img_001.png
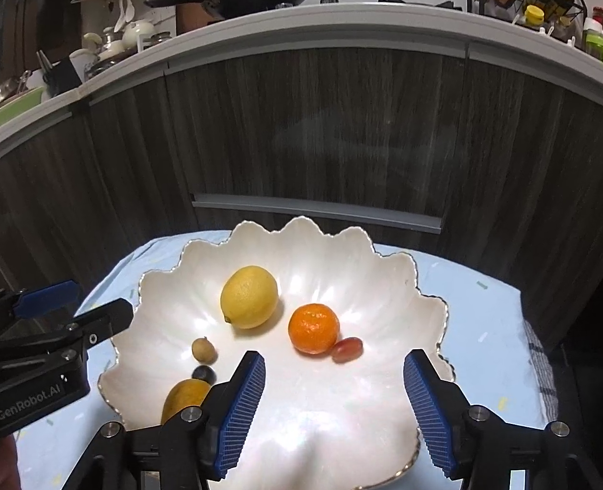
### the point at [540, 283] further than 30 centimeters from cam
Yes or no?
yes

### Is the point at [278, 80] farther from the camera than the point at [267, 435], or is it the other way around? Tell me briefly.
The point at [278, 80] is deeper.

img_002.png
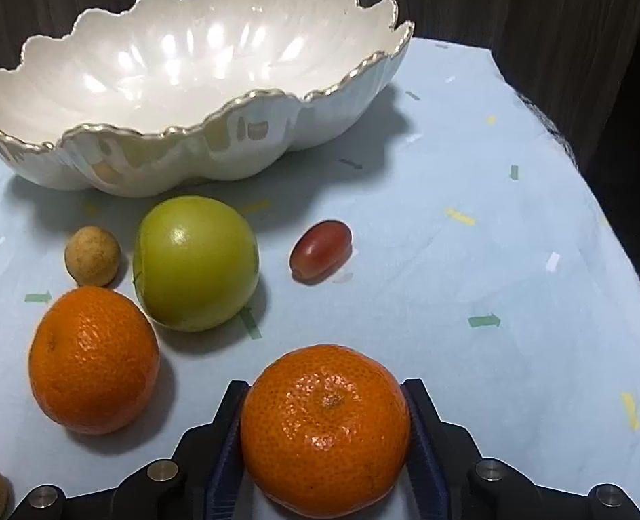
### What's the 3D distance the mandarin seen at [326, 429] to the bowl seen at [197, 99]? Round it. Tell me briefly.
My estimate is 25 centimeters.

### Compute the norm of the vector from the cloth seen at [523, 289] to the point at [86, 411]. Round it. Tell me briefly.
They're about 17 centimeters apart.

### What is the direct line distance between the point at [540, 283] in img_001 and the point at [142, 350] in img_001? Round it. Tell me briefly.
73 centimeters

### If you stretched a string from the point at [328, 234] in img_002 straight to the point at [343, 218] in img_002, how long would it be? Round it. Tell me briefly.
3 centimeters or so.

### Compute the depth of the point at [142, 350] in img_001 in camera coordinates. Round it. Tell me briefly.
Close to 23 centimeters.

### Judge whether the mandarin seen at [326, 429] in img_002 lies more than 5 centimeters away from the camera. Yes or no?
yes

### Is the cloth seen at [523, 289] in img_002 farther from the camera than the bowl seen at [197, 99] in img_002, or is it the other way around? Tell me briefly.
Looks like the bowl.

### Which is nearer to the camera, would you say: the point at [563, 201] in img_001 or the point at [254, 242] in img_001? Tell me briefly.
The point at [254, 242] in img_001 is closer.

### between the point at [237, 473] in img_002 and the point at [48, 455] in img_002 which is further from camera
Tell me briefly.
The point at [48, 455] in img_002 is farther.

